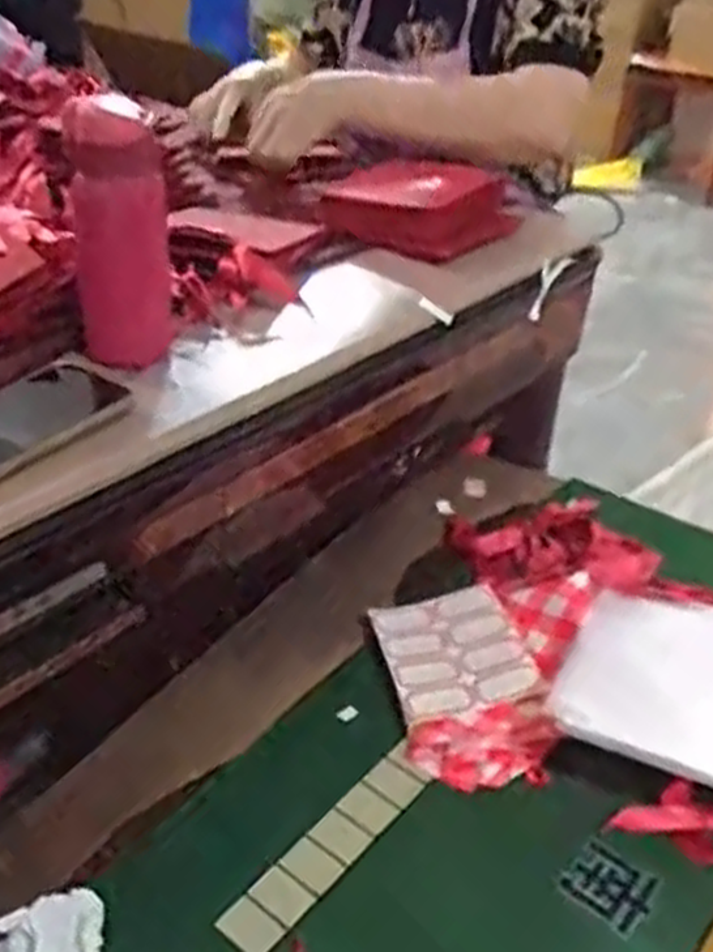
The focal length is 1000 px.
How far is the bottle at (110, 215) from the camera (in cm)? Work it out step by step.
Edge pixels: (107, 93), (133, 370)
True size ≈ 20.1 cm
Size in pixels = √((133 - 107)² + (370 - 93)²) = 278 px
Distance from the camera = focal length × true size / size in pixels = 1000 × 20.1 / 278 = 72.3 cm
